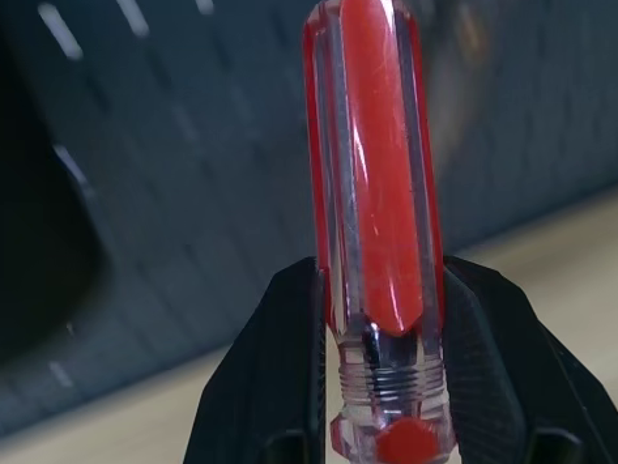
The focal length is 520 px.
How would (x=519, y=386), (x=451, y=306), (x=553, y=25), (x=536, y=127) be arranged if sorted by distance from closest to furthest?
(x=519, y=386) < (x=451, y=306) < (x=553, y=25) < (x=536, y=127)

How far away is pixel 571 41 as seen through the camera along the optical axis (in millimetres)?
238

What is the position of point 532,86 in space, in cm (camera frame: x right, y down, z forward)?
(11.2, -7.3, 25.2)

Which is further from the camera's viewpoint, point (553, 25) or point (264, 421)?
point (553, 25)

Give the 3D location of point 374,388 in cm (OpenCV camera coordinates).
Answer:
(1.1, 2.7, 9.0)

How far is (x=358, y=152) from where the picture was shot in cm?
9.2

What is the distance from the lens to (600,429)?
0.196 feet

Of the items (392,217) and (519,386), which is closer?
(519,386)

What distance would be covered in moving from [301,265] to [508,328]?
0.126 ft

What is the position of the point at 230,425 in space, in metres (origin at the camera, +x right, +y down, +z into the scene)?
(-0.009, 0.023, 0.063)

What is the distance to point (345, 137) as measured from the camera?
93 millimetres

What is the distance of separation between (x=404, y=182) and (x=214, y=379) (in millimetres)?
46

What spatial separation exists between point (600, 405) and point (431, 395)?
3.1 centimetres

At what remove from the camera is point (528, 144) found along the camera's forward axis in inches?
11.07

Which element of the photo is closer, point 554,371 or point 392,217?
point 554,371

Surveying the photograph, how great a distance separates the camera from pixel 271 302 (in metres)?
0.084

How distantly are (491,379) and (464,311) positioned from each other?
16 millimetres

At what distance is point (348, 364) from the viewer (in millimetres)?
92

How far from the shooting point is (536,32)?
228 millimetres

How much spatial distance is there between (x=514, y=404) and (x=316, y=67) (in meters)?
0.069

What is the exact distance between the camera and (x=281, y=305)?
0.272ft

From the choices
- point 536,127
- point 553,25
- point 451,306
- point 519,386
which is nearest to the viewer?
point 519,386
